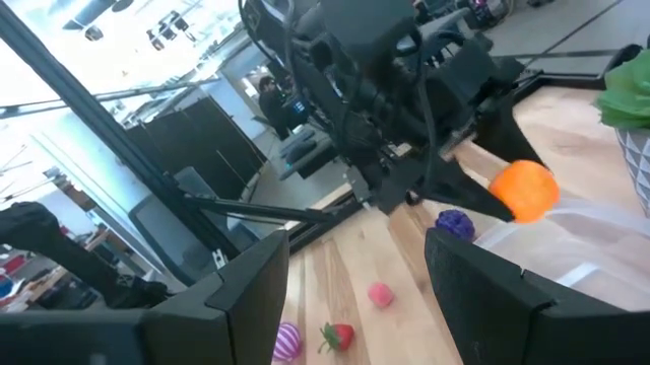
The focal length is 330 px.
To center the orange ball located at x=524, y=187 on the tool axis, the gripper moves 0.149 meters to the right and 0.039 meters down.
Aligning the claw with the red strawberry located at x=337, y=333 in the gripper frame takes 0.004 meters to the right and 0.264 meters down.
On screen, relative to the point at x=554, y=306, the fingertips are higher.
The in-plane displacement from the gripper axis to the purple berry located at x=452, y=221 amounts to 0.151 meters to the right and 0.137 meters down.
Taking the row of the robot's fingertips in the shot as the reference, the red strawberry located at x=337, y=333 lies below it.
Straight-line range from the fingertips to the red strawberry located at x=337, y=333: 0.346 meters.
